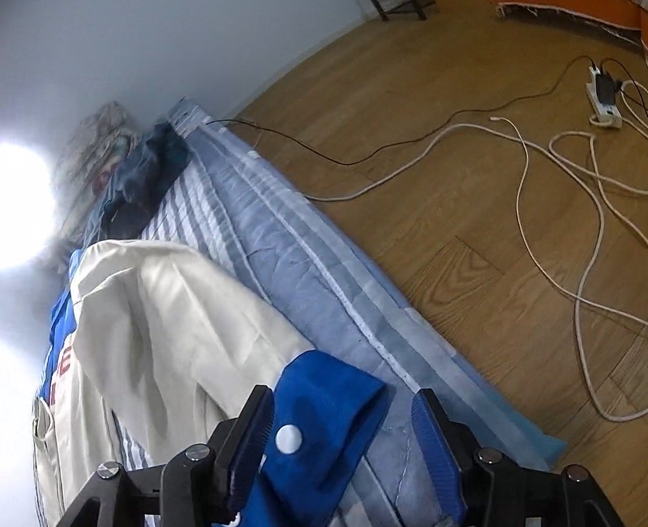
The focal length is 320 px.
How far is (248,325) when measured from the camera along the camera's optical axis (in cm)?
19.7

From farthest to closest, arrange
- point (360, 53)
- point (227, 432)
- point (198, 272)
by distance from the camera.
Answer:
point (360, 53) > point (198, 272) > point (227, 432)

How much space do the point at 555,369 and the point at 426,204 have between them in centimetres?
40.1

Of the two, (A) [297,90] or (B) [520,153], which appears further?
(A) [297,90]

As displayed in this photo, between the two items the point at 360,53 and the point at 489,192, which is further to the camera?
the point at 360,53

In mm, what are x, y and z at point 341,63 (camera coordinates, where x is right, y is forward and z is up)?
(73, 1287, 955)

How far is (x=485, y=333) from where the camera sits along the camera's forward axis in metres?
0.439

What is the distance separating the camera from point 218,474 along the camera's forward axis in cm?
6.4

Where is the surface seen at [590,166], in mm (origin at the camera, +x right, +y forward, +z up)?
(528, 449, 220)

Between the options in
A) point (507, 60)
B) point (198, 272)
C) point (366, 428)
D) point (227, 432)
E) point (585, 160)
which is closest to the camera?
point (227, 432)

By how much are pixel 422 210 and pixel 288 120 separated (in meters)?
0.799

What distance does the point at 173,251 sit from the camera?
290 millimetres

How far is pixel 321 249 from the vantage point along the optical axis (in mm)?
225

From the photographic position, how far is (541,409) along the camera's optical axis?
33.5 centimetres

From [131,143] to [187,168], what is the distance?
887 millimetres

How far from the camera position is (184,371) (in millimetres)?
216

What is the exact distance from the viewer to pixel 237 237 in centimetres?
28.1

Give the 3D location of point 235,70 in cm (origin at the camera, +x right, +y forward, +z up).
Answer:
(-48.1, 146.7, 107.1)

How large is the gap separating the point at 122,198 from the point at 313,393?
52.2 cm

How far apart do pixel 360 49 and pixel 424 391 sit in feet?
5.335

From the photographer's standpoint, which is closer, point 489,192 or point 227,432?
point 227,432

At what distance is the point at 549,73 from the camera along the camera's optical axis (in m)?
0.622

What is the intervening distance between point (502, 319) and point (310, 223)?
0.360 meters
